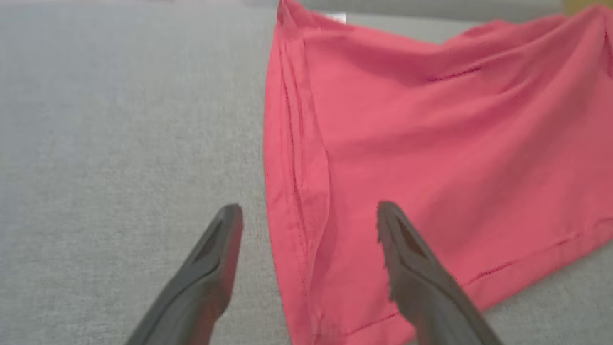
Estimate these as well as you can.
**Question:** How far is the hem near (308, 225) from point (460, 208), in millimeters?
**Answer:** 93 mm

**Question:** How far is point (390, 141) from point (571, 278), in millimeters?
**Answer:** 138 mm

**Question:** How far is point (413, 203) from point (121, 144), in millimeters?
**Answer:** 186 mm

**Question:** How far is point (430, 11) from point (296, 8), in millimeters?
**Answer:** 375 mm

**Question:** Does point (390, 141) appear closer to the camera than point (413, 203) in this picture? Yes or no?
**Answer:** No

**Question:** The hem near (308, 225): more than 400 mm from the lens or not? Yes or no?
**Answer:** No

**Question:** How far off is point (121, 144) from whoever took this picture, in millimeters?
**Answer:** 224 mm

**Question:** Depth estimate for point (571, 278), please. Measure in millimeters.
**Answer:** 202 mm

